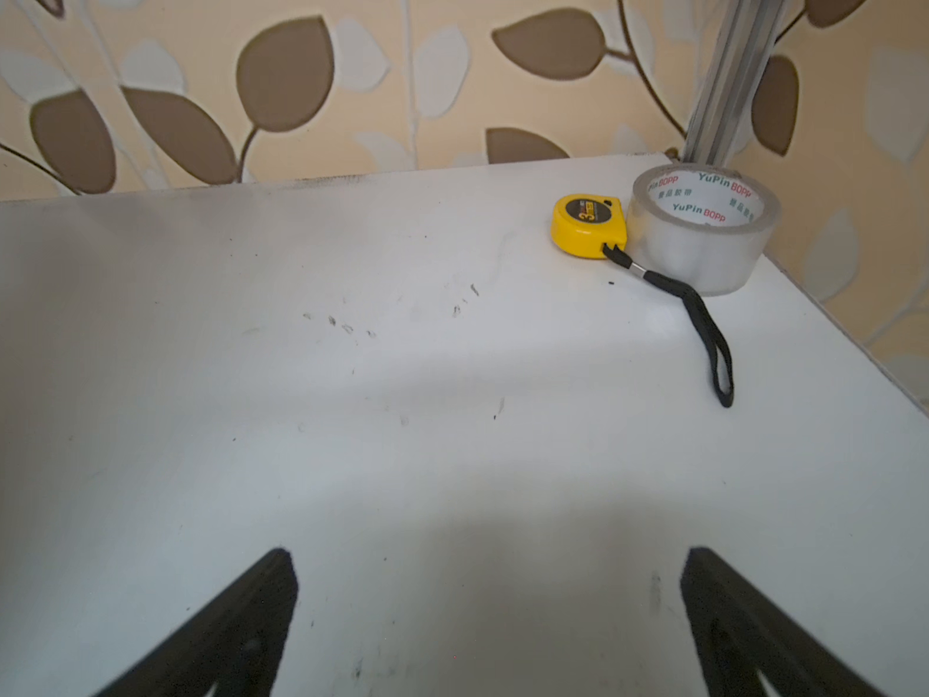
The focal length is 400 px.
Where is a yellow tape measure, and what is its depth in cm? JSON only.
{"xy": [588, 224], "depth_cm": 28.6}
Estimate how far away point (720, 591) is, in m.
0.084
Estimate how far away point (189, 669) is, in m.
0.065
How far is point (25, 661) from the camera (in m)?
0.144
